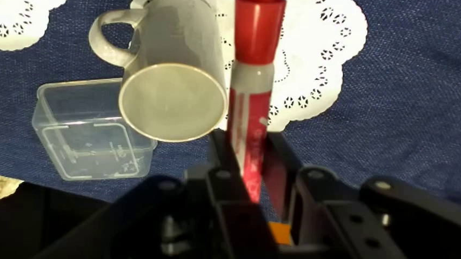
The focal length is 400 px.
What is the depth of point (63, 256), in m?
0.091
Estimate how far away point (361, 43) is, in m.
0.410
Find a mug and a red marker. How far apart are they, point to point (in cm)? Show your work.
Mug: at (171, 100), depth ≈ 32.3 cm
Red marker: at (260, 8), depth ≈ 14.1 cm
Gap across the image ≈ 4.2 cm
Depth gap = 32.3 - 14.1 = 18.2 cm
Distance = sqrt(gap across the image^2 + depth gap^2) = sqrt(4.2^2 + 18.2^2) = 18.7 cm
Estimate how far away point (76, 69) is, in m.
0.448
